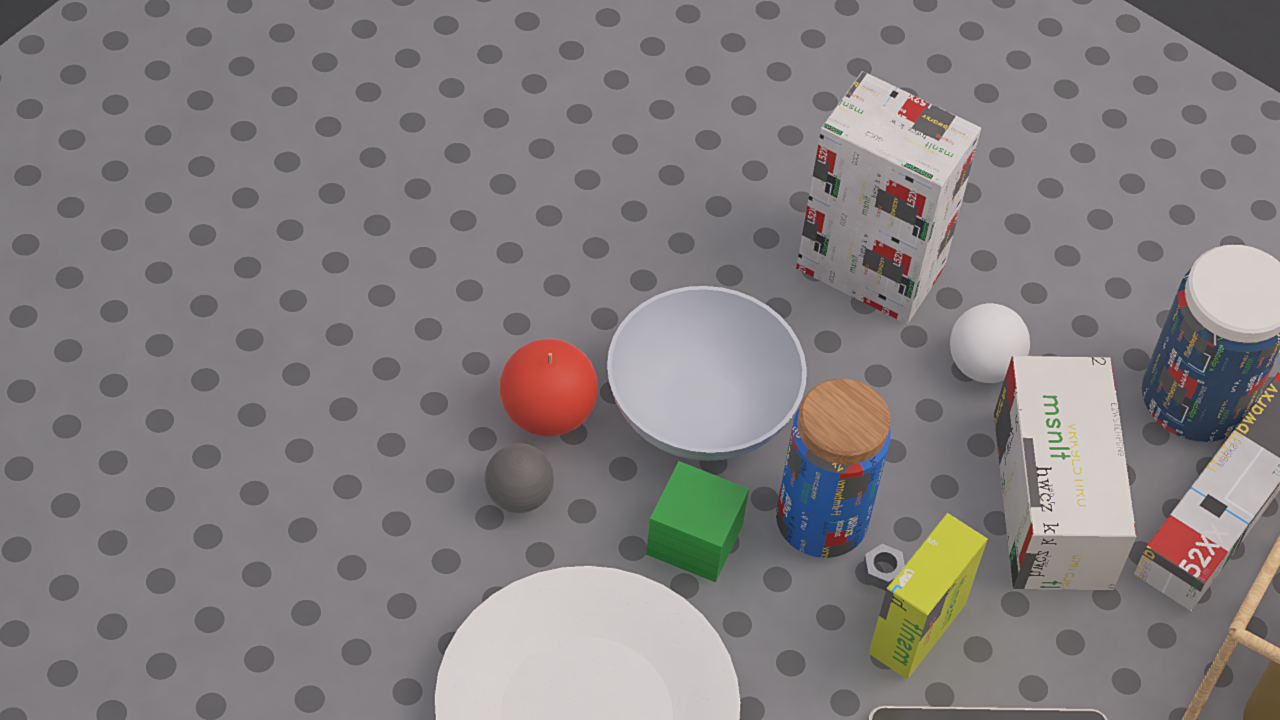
Query: How far is the jar seen at (833, 467) from me, looking through this camera in metres? Format: JSON
Result: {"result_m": 1.64}
Query: What depth does the camera see the box seen at (885, 196) at in metres? Format: JSON
Result: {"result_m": 1.76}
Query: How far is the spot at pixel (947, 46) from the jar seen at (833, 467) in metres? Format: JSON
Result: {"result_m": 0.50}
